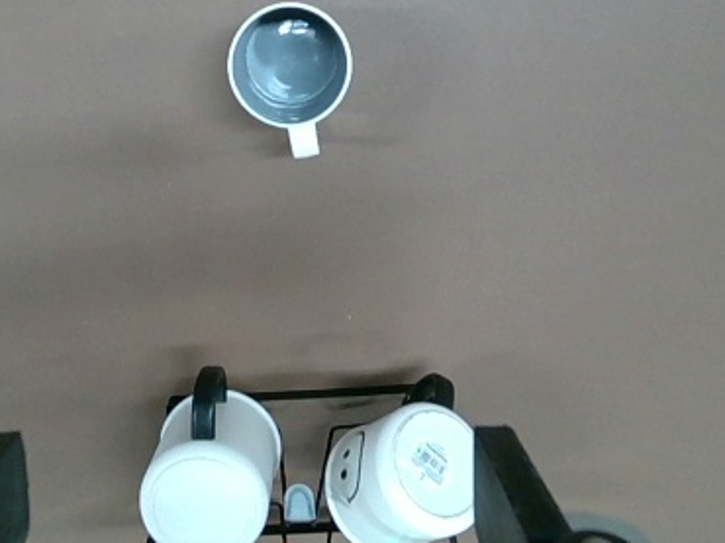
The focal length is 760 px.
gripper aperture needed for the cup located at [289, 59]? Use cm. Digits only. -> 9.3
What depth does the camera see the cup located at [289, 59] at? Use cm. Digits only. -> 58.6
